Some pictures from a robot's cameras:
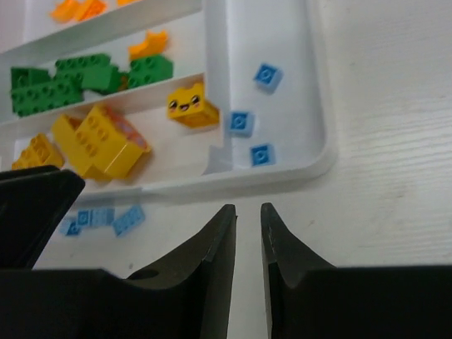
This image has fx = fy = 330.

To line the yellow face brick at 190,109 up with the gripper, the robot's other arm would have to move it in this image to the right.
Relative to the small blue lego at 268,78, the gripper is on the left.
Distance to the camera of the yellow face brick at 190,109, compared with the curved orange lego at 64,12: closer.
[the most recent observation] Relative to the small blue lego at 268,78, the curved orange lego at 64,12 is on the left in the image.
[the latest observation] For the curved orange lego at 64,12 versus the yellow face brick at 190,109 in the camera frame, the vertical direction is up.
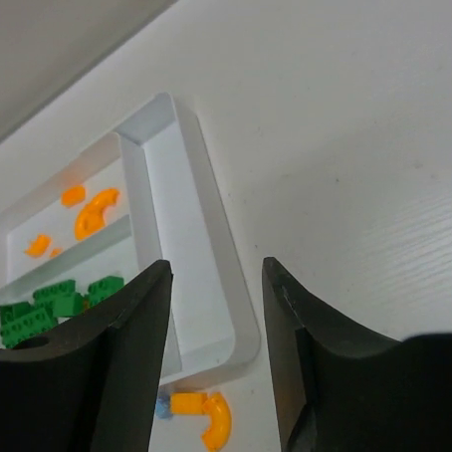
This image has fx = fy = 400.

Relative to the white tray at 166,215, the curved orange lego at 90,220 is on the left in the image.
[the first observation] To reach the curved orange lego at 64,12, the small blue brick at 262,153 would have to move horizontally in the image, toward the left.
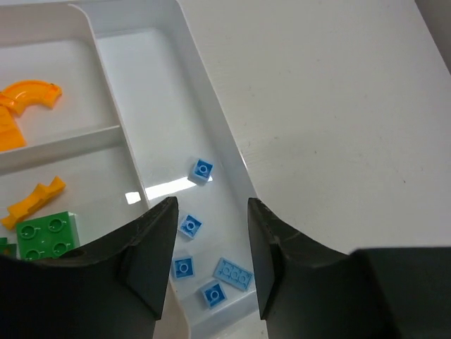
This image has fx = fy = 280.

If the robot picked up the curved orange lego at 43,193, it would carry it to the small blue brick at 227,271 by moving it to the right in the frame.
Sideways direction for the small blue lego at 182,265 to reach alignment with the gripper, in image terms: right.
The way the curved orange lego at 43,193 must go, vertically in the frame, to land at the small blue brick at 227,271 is down.
